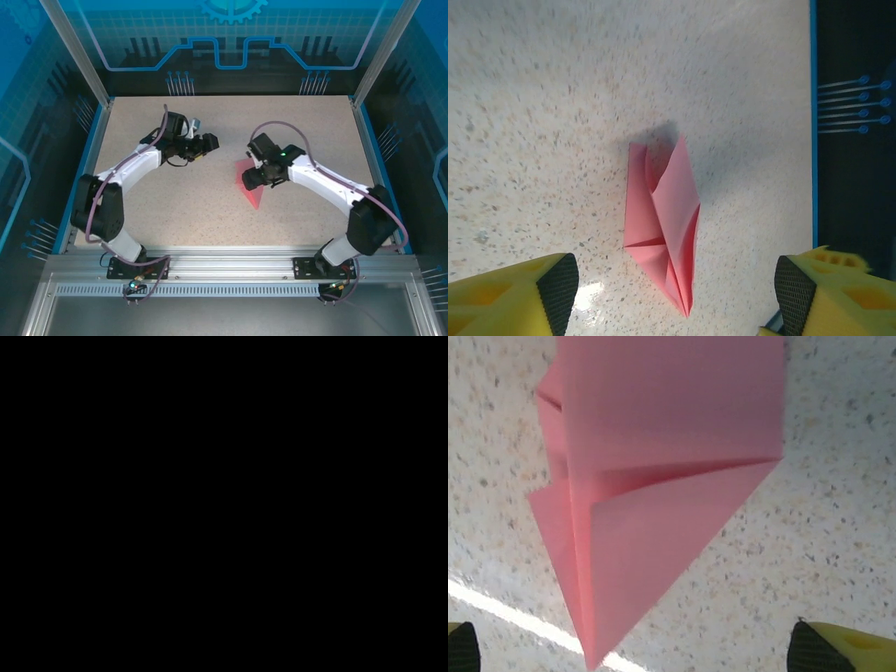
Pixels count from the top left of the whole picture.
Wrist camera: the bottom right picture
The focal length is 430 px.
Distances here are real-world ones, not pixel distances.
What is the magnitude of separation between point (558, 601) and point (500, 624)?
32mm

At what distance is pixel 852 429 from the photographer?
0.202 m

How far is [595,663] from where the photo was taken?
0.692ft

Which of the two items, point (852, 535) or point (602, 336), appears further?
point (852, 535)

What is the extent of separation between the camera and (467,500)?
0.656ft

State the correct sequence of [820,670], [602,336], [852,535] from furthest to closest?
[852,535], [602,336], [820,670]

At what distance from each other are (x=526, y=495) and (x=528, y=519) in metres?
0.012

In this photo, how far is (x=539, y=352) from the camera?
192 mm

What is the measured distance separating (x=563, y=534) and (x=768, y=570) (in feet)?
0.320

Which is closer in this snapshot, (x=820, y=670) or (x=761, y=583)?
(x=820, y=670)

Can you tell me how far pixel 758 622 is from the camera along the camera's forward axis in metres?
0.213

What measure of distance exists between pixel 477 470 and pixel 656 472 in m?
0.087

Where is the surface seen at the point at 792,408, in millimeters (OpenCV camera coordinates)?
(54, -44, 200)

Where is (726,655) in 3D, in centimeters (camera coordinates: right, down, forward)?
(2.6, 7.3, 21.5)

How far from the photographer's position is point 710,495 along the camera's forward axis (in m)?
0.202

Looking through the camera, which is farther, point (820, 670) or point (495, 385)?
point (495, 385)

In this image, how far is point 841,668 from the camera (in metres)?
0.077

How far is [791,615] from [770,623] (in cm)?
1.0

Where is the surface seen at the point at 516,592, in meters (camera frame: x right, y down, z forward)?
(-0.077, 0.044, 0.207)

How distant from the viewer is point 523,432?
0.645 ft

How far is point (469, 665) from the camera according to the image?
0.087 metres

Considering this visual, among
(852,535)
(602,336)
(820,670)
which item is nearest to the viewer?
(820,670)
